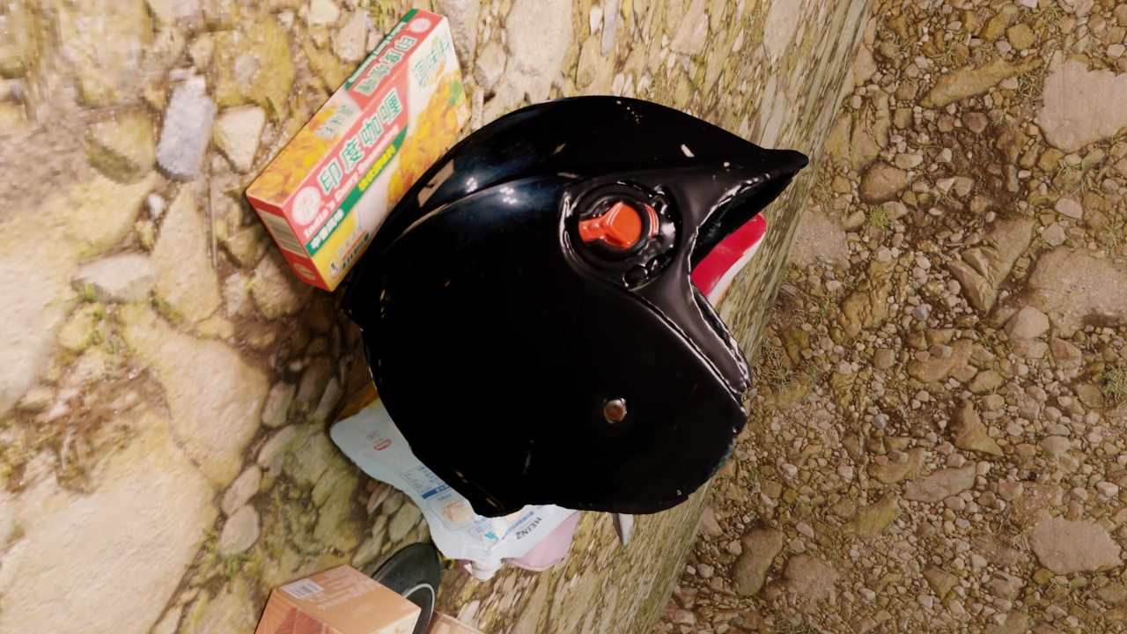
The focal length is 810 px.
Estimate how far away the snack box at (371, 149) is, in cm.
46.5
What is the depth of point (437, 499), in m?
0.577
